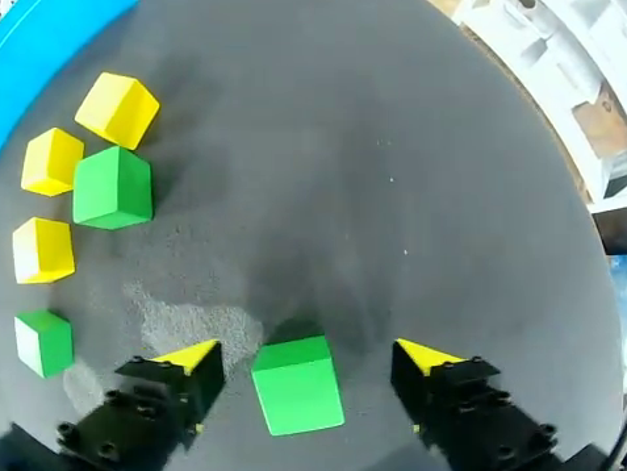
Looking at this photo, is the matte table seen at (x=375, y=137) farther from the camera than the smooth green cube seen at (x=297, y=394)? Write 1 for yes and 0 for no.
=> 1
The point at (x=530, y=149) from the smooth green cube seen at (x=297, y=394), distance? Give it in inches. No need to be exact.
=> 7 in.
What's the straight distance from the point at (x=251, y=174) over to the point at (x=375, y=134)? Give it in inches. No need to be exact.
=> 2 in.
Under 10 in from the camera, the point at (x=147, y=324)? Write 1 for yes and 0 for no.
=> 1
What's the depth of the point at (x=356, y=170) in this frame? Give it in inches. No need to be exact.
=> 5 in.
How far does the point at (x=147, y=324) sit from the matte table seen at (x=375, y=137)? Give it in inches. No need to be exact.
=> 5 in.
